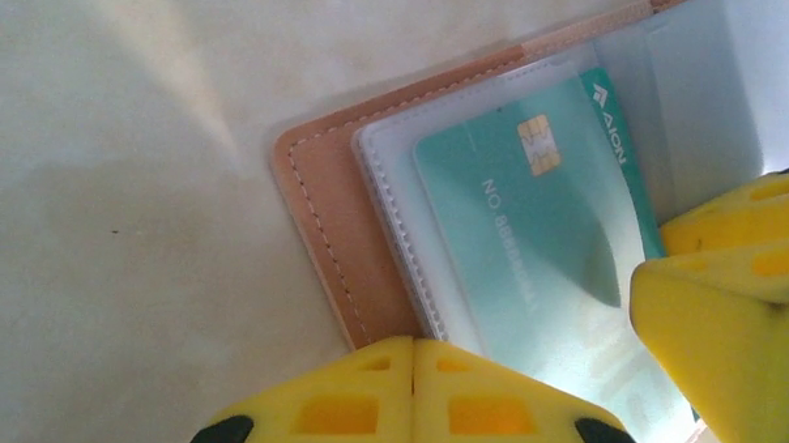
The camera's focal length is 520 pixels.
In image space, the end effector points at the wallet after moving up.
Along the gripper's pointing direction, the teal credit card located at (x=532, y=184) lies ahead of the fingertips by 0.019 m.
In the gripper's camera frame, the direction toward the teal credit card is up.
The fingertips would come level with the wallet after a forward move of 0.049 m.
Horizontally, the wallet is offset from the gripper to the right.
For the fingers to line up with the teal credit card, the hand should shift 0.023 m to the right.
